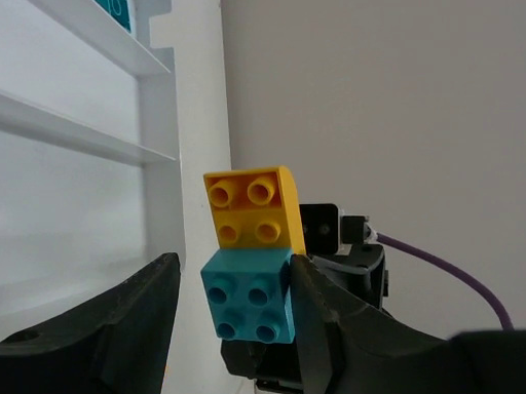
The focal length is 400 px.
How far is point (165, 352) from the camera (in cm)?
12.8
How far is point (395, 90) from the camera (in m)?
0.691
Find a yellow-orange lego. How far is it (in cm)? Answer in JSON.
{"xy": [253, 207], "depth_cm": 15.8}
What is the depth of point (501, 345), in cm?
3.3
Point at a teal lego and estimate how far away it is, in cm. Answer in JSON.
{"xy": [249, 297], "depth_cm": 14.8}
